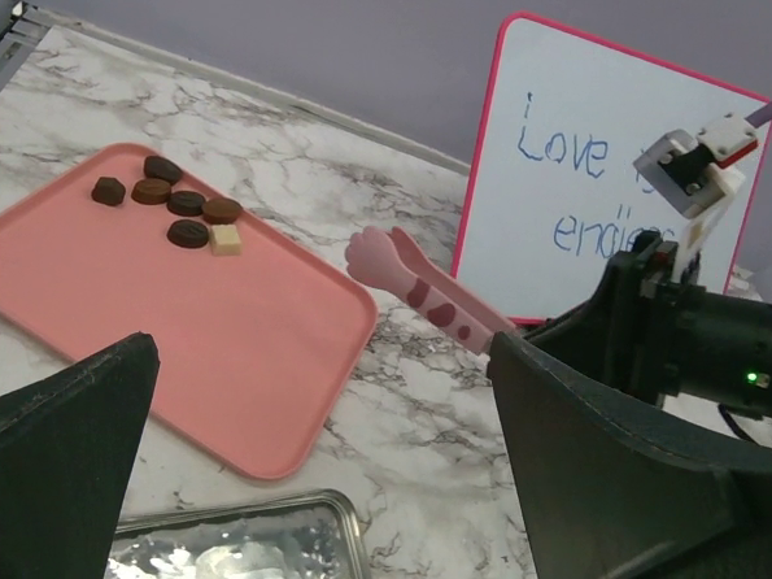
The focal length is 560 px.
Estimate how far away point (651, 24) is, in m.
0.659
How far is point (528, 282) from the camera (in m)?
0.594
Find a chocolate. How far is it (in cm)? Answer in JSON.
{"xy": [188, 234], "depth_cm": 50.4}
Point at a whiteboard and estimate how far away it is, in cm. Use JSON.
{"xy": [585, 99], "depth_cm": 57.1}
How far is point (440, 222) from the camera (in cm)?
69.0
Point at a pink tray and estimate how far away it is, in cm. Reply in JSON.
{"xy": [257, 318], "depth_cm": 49.3}
